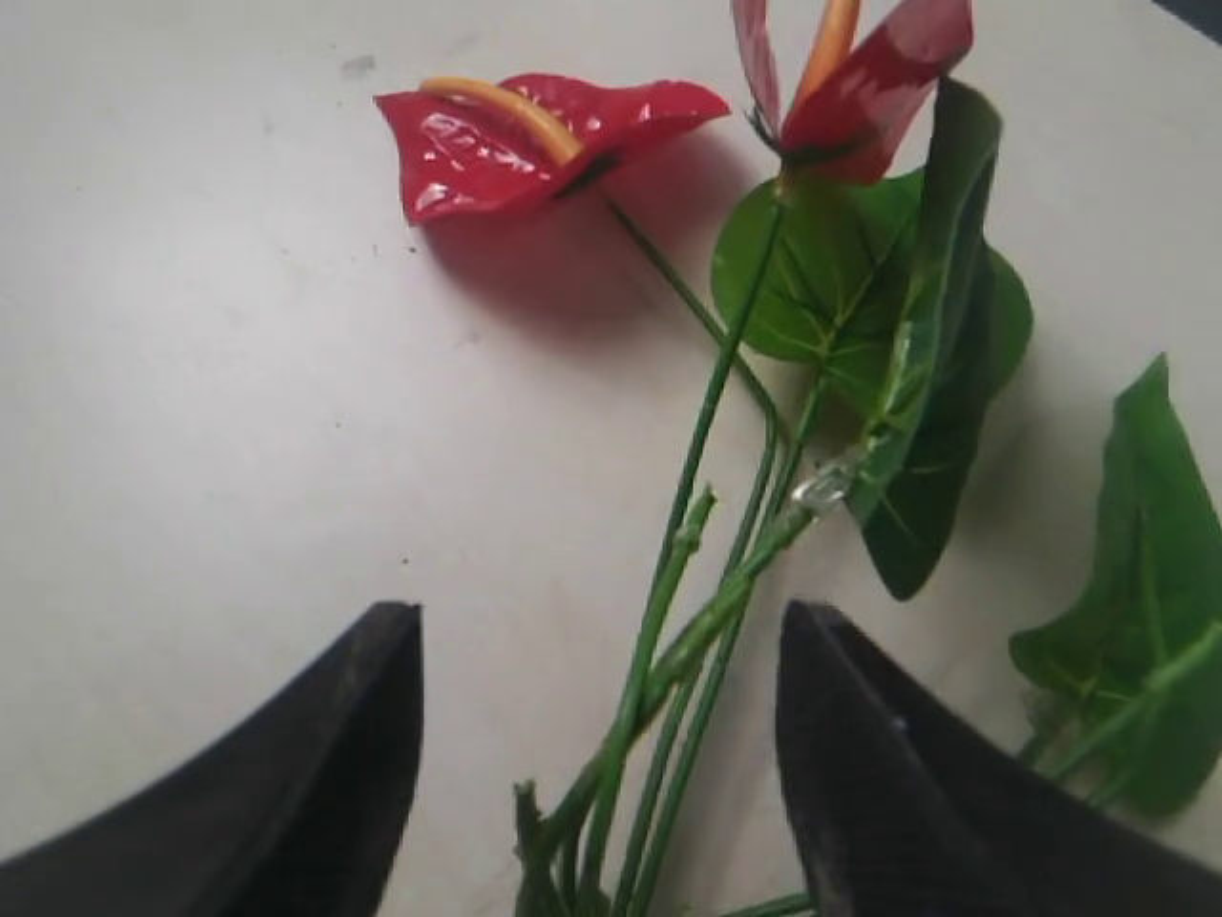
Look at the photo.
Prompt: Estimate the physical length of the red flower located at <485, 148> from the picture.
Response: about 8.6 centimetres

Prompt: Distance of the red flower located at <485, 148> from the lens?
Response: about 24.4 centimetres

